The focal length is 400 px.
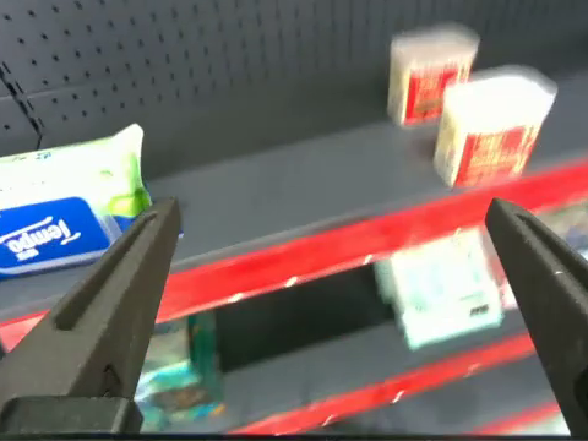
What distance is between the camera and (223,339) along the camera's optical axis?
73.9 centimetres

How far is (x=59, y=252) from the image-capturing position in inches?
13.36

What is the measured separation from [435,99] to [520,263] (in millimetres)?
373

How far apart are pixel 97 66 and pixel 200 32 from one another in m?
0.13

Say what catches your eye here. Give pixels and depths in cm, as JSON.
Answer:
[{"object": "canisters", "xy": [490, 123], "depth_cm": 32.0}, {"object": "blue pack", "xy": [31, 221], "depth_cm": 31.7}]

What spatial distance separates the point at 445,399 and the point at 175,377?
30.08 inches

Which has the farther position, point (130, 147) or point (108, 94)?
point (108, 94)

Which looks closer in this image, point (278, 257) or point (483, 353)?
point (278, 257)

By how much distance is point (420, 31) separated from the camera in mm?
585

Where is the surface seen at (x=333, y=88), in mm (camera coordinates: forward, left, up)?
(541, -56, 174)

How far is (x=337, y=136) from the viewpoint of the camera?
1.520 feet

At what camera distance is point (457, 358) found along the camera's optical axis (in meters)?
0.68

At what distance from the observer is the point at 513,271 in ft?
0.38

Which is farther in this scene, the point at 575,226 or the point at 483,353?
the point at 575,226

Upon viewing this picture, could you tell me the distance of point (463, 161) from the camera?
351mm

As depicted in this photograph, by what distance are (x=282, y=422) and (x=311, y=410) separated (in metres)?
0.05

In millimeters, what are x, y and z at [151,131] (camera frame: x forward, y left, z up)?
(508, 173, 108)

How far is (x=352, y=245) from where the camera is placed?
0.36 metres
